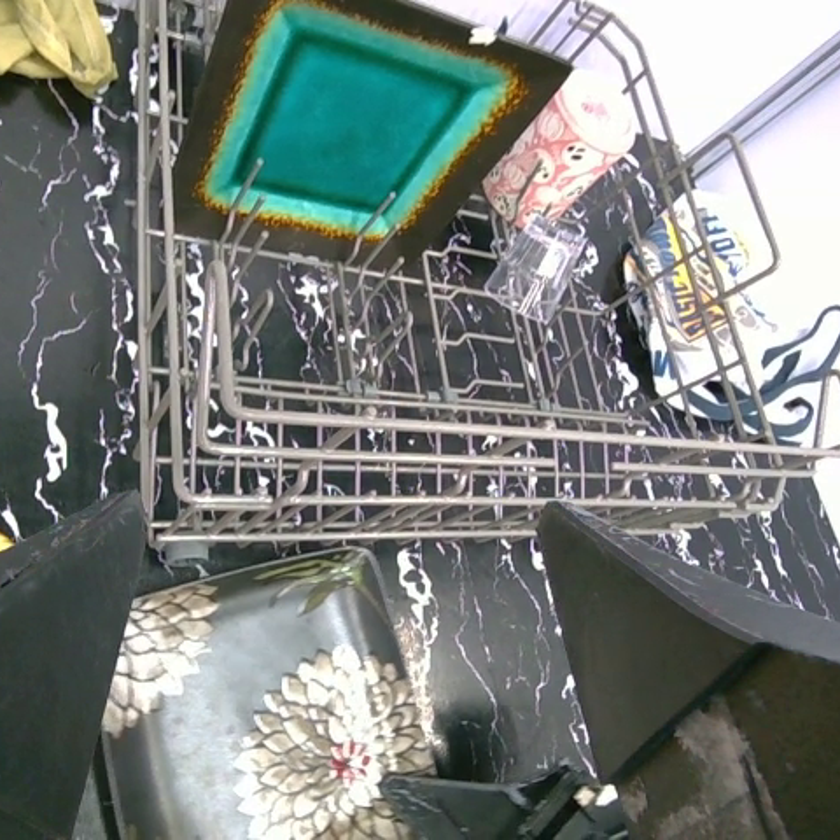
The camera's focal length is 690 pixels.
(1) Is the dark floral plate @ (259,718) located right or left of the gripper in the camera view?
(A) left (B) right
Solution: A
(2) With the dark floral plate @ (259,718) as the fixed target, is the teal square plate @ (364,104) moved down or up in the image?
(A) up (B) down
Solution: B
